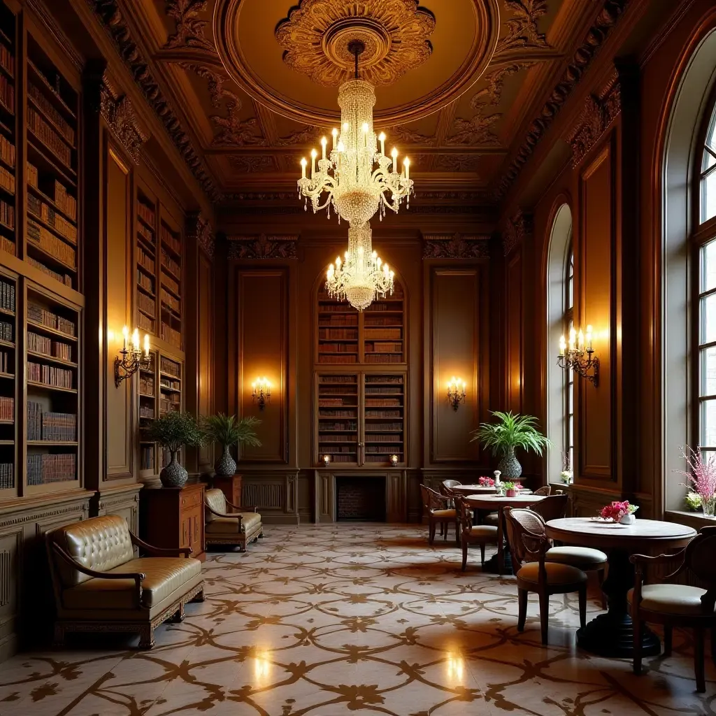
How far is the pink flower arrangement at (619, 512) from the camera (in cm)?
545.3
